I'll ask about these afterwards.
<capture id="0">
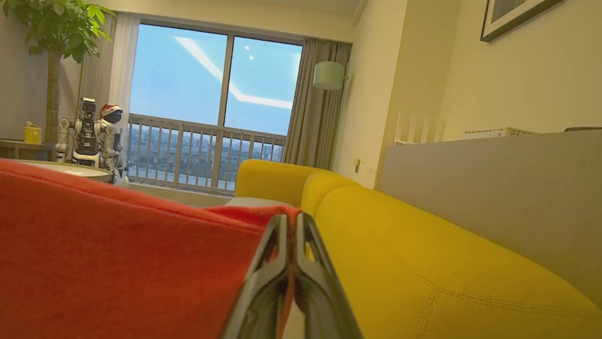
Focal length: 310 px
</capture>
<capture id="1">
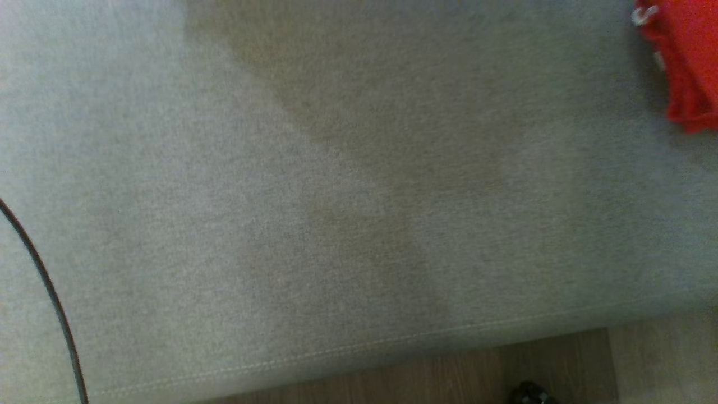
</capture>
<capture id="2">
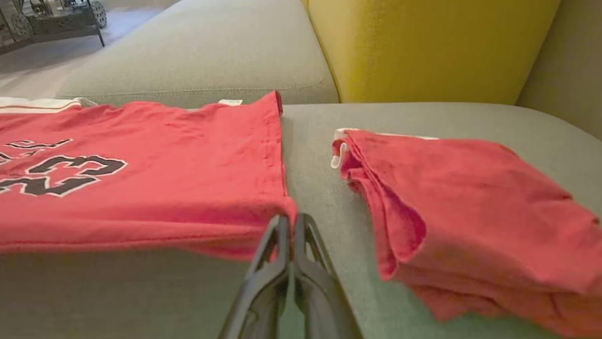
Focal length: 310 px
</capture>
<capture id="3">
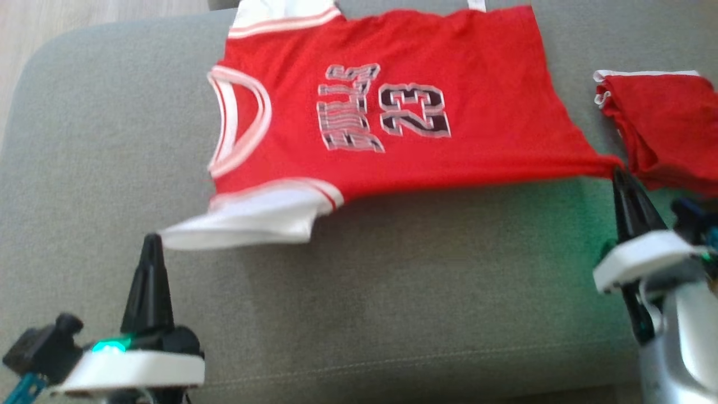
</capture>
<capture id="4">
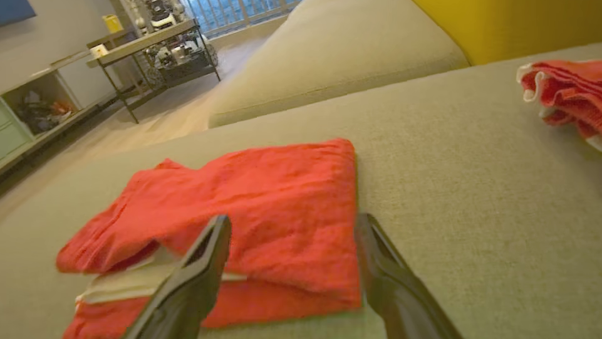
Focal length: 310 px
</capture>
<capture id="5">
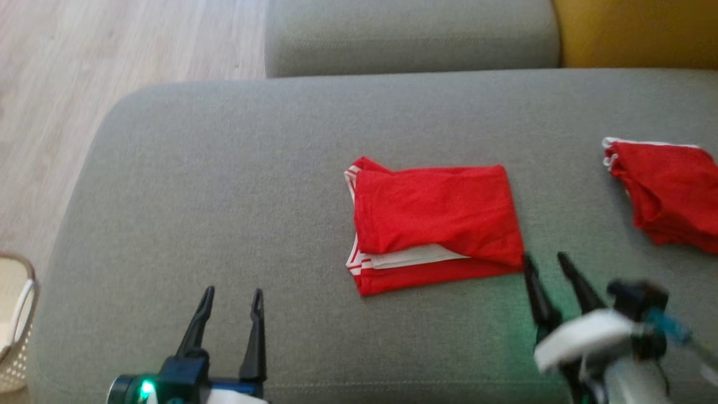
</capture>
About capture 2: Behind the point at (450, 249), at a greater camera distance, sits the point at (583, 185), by 0.14 m.
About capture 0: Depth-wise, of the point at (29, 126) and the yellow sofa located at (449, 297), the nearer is the yellow sofa located at (449, 297).
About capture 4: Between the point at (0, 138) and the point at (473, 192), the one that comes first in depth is the point at (473, 192).
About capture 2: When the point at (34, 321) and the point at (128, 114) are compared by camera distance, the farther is the point at (128, 114).
